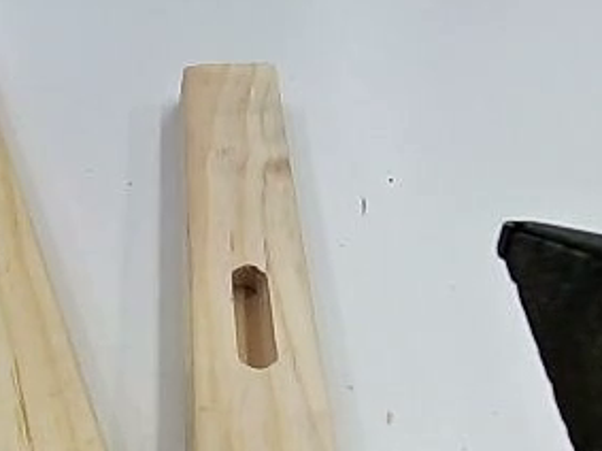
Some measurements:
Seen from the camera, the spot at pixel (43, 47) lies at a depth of 0.259 m.
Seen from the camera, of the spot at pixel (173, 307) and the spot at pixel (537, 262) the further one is the spot at pixel (173, 307).
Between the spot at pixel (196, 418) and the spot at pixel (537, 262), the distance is 0.094 m.
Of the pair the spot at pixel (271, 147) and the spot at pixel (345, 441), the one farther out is the spot at pixel (271, 147).
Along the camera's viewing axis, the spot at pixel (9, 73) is 0.246 m out.
